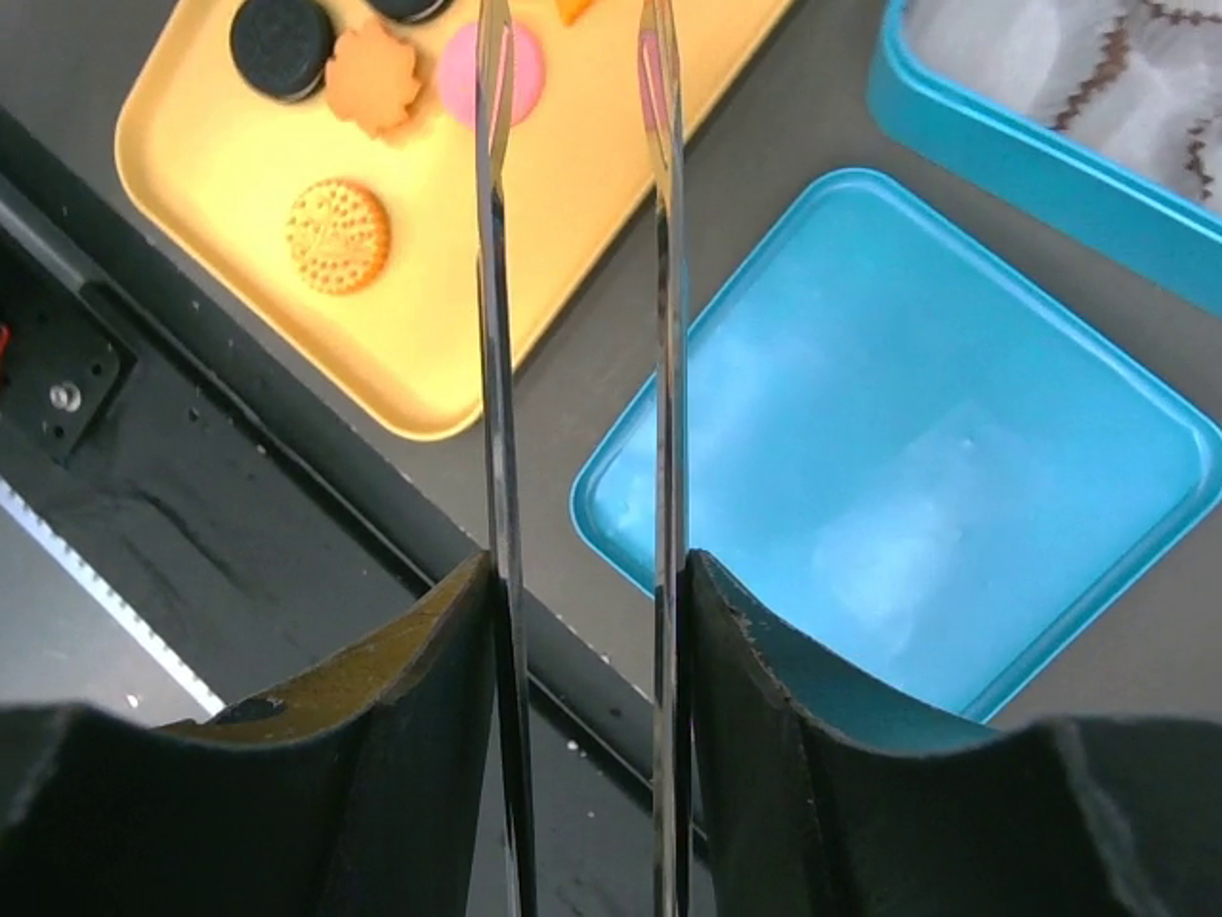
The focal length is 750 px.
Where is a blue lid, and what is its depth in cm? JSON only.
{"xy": [940, 472], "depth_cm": 29.2}
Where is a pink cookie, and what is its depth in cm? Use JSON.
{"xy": [455, 71], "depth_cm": 31.0}
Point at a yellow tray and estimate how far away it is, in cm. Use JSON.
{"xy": [214, 157], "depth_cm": 34.3}
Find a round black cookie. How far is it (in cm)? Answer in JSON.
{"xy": [281, 39], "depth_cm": 31.7}
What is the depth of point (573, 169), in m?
0.31
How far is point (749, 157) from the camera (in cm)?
29.5
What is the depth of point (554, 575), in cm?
33.4
